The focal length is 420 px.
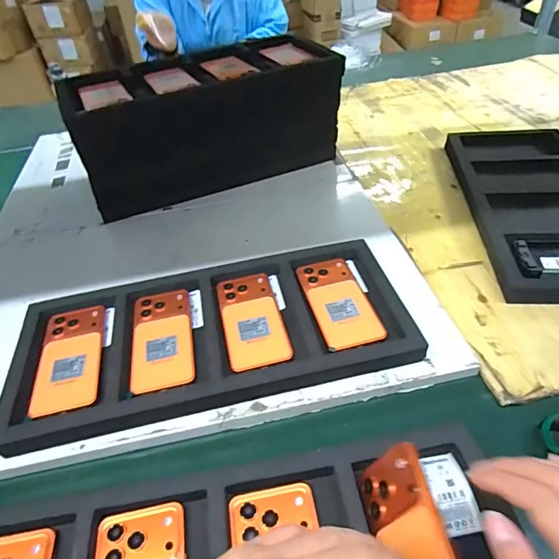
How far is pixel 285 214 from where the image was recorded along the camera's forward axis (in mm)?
734

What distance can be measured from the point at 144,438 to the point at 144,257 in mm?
354

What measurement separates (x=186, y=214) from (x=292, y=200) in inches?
7.69

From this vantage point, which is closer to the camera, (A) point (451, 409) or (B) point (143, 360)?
(A) point (451, 409)

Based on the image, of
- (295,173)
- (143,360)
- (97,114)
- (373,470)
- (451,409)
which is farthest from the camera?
(295,173)

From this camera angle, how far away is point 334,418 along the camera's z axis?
0.466m

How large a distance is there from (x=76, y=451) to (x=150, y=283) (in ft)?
0.796

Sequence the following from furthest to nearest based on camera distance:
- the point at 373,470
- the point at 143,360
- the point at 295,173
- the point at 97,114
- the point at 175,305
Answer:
the point at 295,173, the point at 97,114, the point at 175,305, the point at 143,360, the point at 373,470

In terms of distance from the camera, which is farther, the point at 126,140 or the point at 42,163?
the point at 42,163

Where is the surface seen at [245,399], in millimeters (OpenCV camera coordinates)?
(-38, 134, 460)

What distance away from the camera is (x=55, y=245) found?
0.746 meters

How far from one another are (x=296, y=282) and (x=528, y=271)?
0.326 metres

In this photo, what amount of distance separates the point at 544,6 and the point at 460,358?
5.994 ft

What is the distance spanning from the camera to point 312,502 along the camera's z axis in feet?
1.171

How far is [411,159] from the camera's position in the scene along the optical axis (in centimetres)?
88.2

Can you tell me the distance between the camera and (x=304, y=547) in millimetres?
221

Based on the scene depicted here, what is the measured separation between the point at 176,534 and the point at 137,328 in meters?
0.271

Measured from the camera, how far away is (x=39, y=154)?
102.4cm

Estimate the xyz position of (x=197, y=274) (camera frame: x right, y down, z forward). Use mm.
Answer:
(-117, -6, 608)

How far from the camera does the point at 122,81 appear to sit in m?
0.788

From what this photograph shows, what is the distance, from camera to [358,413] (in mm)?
462

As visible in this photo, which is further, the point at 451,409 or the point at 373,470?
the point at 451,409

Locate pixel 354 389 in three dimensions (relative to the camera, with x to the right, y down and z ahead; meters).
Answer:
(0.087, 0.127, 0.475)
